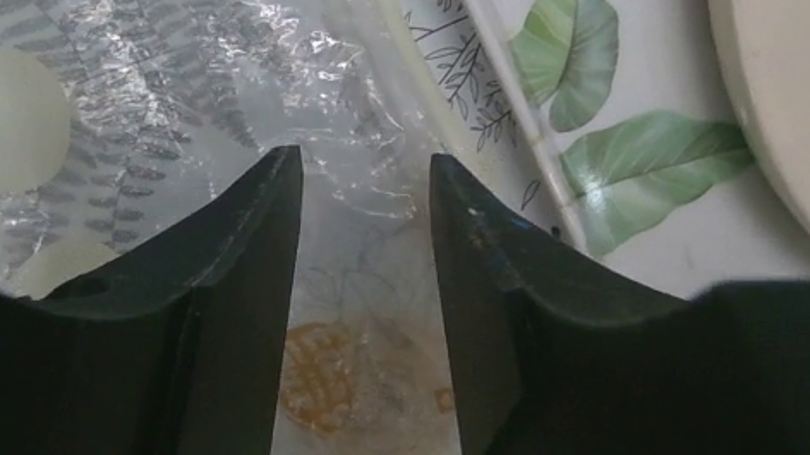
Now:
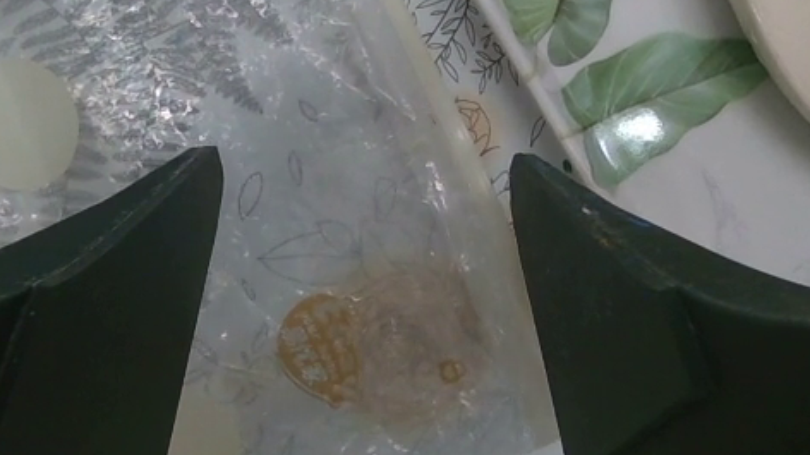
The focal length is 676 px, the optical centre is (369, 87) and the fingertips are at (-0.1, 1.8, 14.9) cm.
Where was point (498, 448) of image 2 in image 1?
out of view
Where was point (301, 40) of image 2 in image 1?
[303, 79]
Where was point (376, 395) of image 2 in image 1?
[364, 428]
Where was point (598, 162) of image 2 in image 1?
[589, 230]
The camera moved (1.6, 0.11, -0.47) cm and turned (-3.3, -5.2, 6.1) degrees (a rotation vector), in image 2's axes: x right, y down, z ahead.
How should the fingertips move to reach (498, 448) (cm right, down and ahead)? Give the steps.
Same point in image 1: out of view, so can't triangulate
Estimated depth ≈ 18.0 cm
Right of the camera = (x - centre x) * depth / focal length = (498 - 369) * 18.0 / 676 = 3.4 cm
Down from the camera = (y - centre y) * depth / focal length = (448 - 87) * 18.0 / 676 = 9.6 cm
Offset = (right, down, depth) - fingertips = (3.4, 9.6, 18.0) - (-0.1, 1.8, 14.9) = (3.5, 7.8, 3.1) cm
Between the fingers? no
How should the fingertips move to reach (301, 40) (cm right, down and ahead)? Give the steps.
Same point in image 1: (303, 79)
Lens distortion: small
With the camera's turn undone = (303, 79) rotated by (3.3, 5.2, -6.1) degrees = (362, 44)
Parallax in x = 362 - 301 = 61 px
Pixels from centre = 362 - 369 = -7 px
Depth = (focal length * move right - pixels from centre * move ahead) / parallax = (676 * 1.6 - (-7) * (-0.47)) / 61 = (1081.6 - 3.29) / 61 = 1078.31 / 61 = 17.7 cm
Right of the camera = (x - centre x) * depth / focal length = (301 - 369) * 17.7 / 676 = -1.8 cm
Down from the camera = (y - centre y) * depth / focal length = (40 - 87) * 17.7 / 676 = -1.2 cm
Offset = (right, down, depth) - fingertips = (-1.8, -1.2, 17.7) - (-0.1, 1.8, 14.9) = (-1.7, -3.0, 2.8) cm
Between the fingers? no
